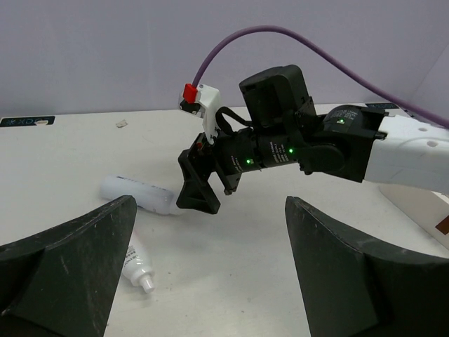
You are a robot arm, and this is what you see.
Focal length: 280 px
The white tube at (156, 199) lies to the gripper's left.
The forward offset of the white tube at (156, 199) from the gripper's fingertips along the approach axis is 17.9 cm.
